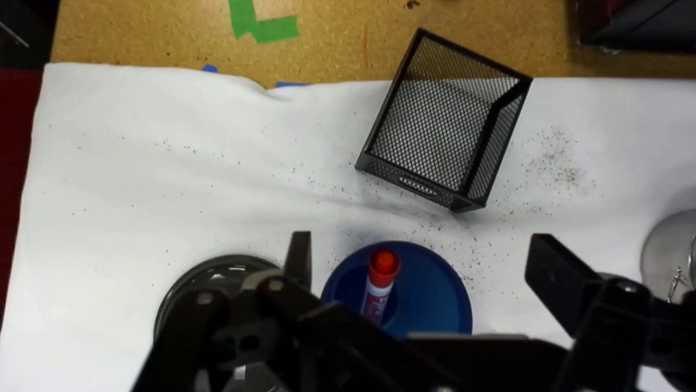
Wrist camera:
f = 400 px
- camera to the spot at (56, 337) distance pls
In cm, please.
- 30.7 centimetres
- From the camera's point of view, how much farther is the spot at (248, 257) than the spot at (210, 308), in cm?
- 22.0 centimetres
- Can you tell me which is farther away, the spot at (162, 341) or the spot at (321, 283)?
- The spot at (321, 283)
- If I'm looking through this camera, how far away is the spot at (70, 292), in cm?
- 31.1 centimetres
